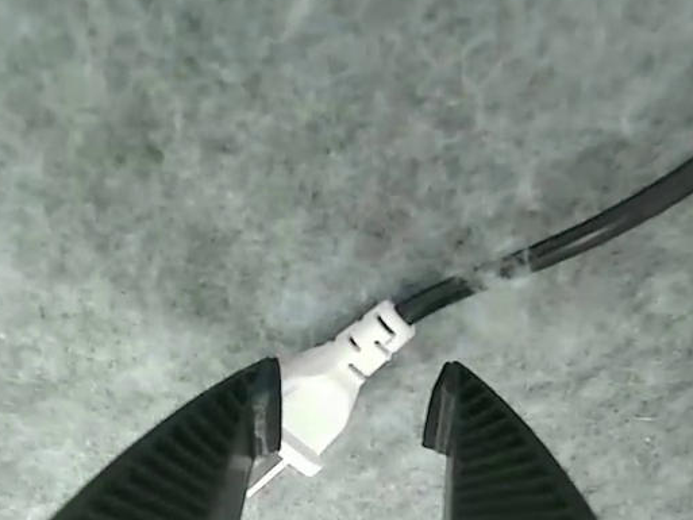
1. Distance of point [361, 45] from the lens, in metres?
0.098
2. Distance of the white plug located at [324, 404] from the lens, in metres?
0.126
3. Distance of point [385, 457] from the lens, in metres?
0.138
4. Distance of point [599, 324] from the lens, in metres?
0.126
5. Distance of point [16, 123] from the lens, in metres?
0.098
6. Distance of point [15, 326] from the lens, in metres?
0.114
